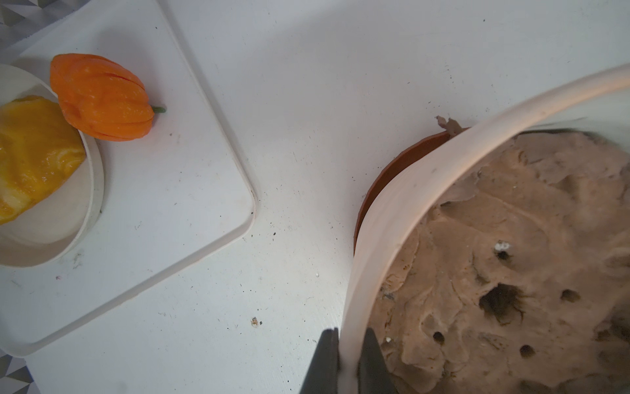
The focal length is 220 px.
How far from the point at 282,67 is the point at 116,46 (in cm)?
17.8

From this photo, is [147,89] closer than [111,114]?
No

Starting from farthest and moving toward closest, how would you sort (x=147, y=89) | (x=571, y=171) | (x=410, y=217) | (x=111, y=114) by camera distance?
1. (x=147, y=89)
2. (x=111, y=114)
3. (x=571, y=171)
4. (x=410, y=217)

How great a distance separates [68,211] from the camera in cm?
24.6

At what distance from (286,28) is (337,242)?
7.90 inches

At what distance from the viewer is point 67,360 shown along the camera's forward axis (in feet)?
0.871

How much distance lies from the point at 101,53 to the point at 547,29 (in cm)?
42.9

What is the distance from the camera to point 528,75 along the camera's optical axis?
0.635ft

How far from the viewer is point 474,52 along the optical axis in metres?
0.196

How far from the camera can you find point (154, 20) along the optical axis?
8.84 inches

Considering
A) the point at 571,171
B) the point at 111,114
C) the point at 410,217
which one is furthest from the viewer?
the point at 111,114

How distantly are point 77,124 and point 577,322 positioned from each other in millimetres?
360

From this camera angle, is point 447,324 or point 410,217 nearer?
point 410,217

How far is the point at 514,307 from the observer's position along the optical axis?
0.110 meters

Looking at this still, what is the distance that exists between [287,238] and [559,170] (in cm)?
19.6

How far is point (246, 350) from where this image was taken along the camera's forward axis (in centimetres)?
23.8

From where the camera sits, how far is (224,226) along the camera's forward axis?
0.230 m

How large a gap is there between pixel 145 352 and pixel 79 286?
10.7 cm

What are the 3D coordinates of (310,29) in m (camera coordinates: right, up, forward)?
(-0.015, 0.157, 0.210)

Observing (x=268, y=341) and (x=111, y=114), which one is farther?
(x=268, y=341)

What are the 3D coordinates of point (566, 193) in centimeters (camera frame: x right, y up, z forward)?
(11.3, 0.5, 10.4)

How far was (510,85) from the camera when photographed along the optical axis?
0.195 m

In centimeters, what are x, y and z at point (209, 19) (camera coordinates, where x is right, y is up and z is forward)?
(-11.7, 17.4, 22.0)
